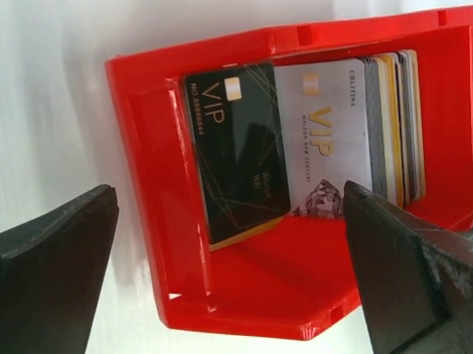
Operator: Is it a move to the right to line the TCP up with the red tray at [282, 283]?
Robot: Yes
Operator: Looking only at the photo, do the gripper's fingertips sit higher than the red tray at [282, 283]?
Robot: Yes.
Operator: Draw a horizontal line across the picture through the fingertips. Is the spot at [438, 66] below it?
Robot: No.
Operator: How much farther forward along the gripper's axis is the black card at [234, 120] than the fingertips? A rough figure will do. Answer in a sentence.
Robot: Along the tool axis, the black card at [234, 120] sits beyond the tool tip by 0.06 meters.
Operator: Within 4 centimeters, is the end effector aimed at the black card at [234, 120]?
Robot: Yes
